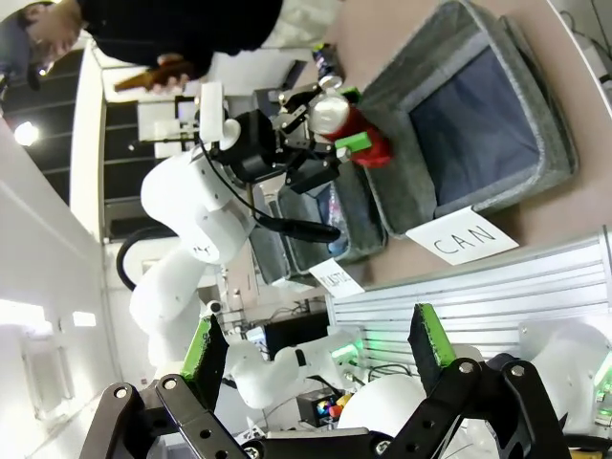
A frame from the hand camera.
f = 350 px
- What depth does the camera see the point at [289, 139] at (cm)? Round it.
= 42
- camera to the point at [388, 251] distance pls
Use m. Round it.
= 0.65
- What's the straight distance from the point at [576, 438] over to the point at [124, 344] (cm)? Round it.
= 621
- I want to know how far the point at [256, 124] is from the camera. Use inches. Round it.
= 16
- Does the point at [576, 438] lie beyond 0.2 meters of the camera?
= Yep
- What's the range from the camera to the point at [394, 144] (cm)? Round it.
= 53
